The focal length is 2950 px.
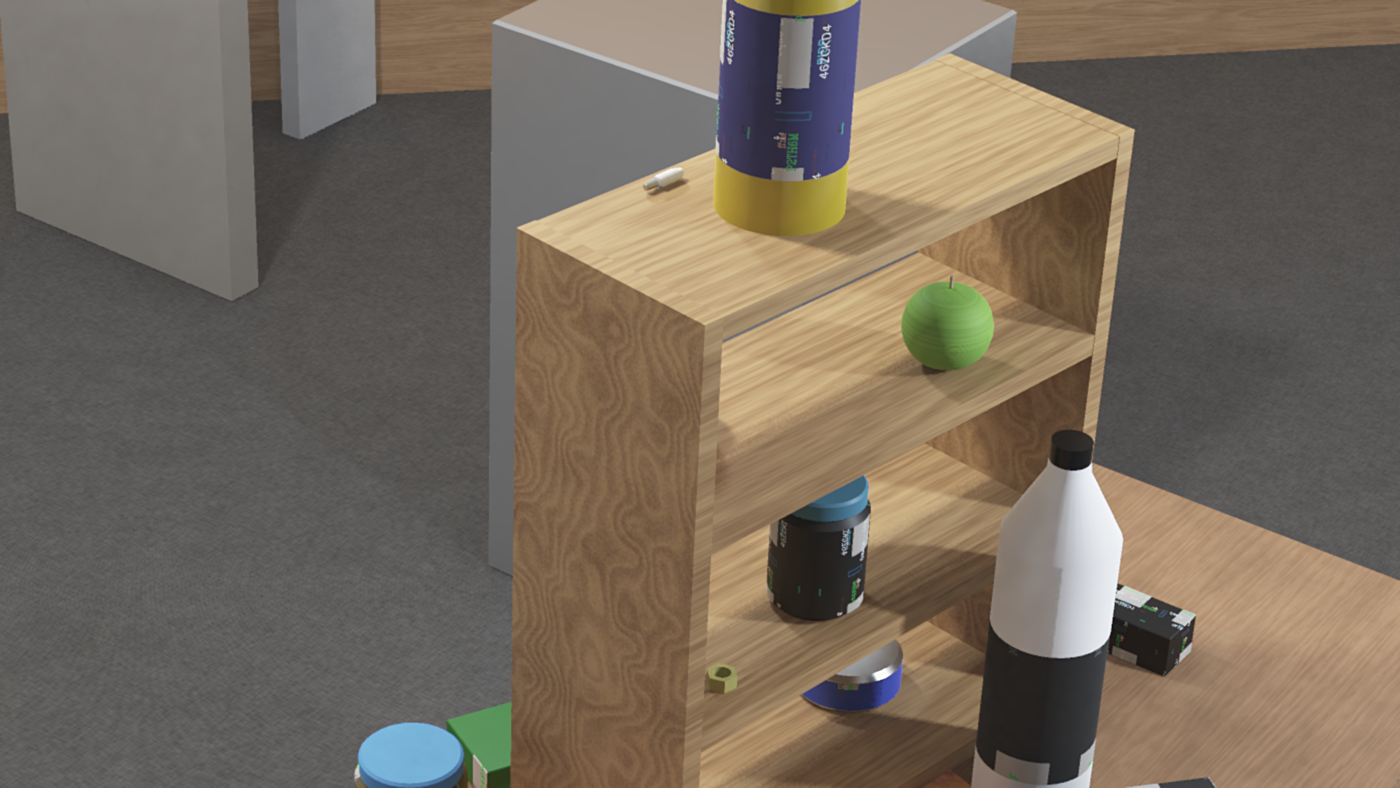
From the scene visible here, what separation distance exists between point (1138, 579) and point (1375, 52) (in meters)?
3.263

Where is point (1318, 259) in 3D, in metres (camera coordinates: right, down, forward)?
(1.004, -0.218, 4.790)

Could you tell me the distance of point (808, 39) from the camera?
1.855m

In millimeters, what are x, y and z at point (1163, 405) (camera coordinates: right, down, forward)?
(685, 17, 4363)

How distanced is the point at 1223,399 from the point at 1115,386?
0.525 feet

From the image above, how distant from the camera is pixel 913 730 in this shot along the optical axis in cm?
226.9

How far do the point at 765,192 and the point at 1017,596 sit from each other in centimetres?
38.6

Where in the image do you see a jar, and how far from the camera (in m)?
[821, 555], 2.073 m

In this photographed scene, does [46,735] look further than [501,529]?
No

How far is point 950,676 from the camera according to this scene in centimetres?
233.2

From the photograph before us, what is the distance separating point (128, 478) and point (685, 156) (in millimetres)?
1080

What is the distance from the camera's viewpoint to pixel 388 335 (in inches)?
175.08

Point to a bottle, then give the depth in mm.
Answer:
(1049,628), 2108 mm

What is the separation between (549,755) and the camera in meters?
2.099

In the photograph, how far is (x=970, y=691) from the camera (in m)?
2.316

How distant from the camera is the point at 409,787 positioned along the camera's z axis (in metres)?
2.027

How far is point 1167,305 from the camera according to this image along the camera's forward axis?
182.39 inches

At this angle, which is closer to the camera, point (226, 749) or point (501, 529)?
point (226, 749)

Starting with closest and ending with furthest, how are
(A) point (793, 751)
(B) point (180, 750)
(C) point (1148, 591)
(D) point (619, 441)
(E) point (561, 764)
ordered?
(D) point (619, 441), (E) point (561, 764), (A) point (793, 751), (C) point (1148, 591), (B) point (180, 750)
